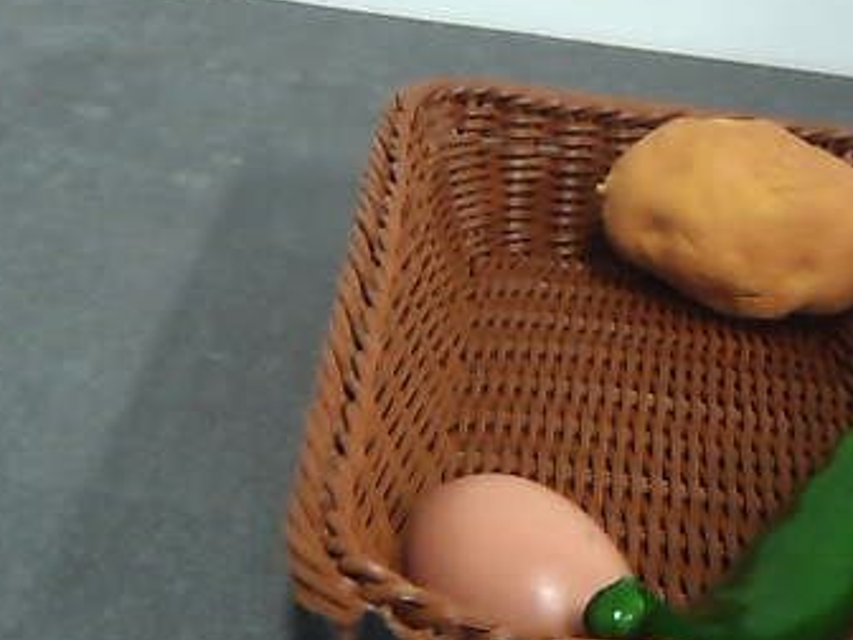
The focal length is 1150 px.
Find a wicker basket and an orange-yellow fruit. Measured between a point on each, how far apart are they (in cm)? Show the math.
Wicker basket: at (455, 295), depth ≈ 38.7 cm
Orange-yellow fruit: at (740, 217), depth ≈ 36.7 cm
Gap across the image ≈ 9.1 cm
Depth gap = 38.7 - 36.7 = 2.0 cm
Distance = sqrt(gap across the image^2 + depth gap^2) = sqrt(9.1^2 + 2.0^2) = 9.3 cm
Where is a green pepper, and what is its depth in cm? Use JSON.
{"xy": [823, 547], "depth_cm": 26.6}
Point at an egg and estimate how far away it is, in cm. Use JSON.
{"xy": [511, 552], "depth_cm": 24.1}
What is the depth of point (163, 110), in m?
0.542
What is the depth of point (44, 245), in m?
0.423
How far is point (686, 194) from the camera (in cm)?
37.2
